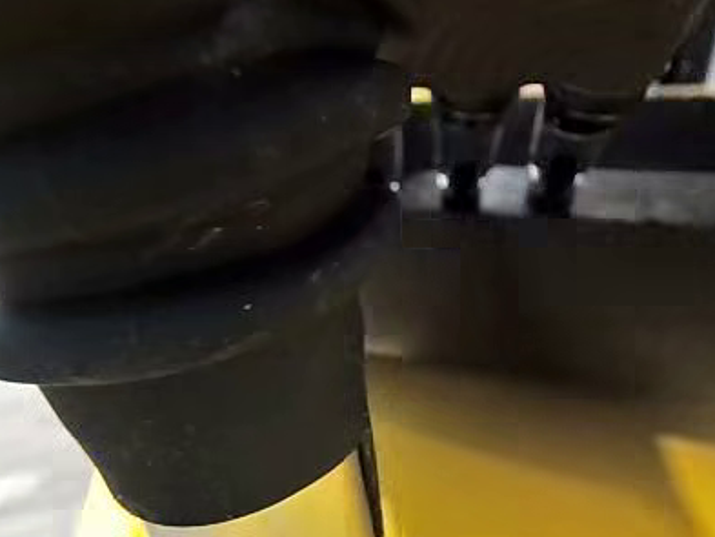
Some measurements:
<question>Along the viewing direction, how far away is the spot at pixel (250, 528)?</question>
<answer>Approximately 7.0cm</answer>
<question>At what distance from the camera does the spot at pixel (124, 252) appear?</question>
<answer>Approximately 5.8cm</answer>
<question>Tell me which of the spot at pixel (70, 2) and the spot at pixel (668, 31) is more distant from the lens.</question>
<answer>The spot at pixel (668, 31)</answer>
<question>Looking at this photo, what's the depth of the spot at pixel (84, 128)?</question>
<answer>Approximately 5.1cm</answer>
